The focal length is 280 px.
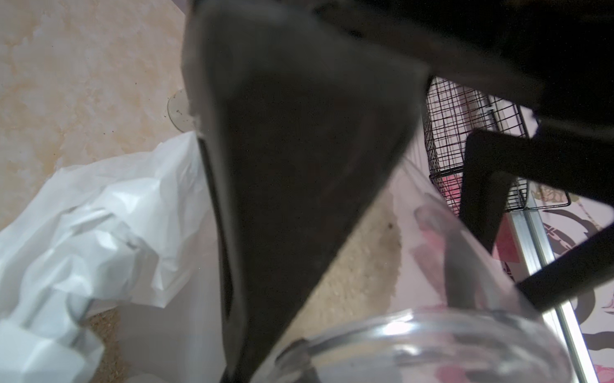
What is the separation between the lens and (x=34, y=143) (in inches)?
10.30

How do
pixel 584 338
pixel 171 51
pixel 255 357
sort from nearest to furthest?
pixel 255 357 → pixel 584 338 → pixel 171 51

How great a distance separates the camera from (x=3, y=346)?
0.200ft

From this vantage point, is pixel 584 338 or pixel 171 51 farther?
pixel 171 51

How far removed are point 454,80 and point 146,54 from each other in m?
0.49

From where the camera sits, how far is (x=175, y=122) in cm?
42.6

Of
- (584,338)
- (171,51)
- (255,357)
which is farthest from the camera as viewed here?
(171,51)

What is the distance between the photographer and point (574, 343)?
1.238ft

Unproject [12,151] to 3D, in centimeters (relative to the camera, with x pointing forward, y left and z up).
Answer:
(24.5, 29.8, 3.8)

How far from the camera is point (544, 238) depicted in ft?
1.41

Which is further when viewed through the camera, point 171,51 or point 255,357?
point 171,51

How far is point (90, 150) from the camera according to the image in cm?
30.9

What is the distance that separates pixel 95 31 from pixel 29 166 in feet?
0.65

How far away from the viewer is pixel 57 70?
11.65 inches

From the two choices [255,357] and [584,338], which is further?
[584,338]

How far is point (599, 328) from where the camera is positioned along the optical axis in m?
0.39

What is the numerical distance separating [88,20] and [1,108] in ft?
0.54

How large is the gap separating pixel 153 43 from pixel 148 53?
0.081 ft

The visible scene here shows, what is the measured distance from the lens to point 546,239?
16.86 inches

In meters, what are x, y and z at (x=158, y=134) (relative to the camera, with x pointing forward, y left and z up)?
(0.398, 0.227, 0.081)

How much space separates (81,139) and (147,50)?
0.19 metres

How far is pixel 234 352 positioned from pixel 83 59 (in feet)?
1.39

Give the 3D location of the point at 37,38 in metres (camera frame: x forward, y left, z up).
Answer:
(0.285, 0.309, 0.164)
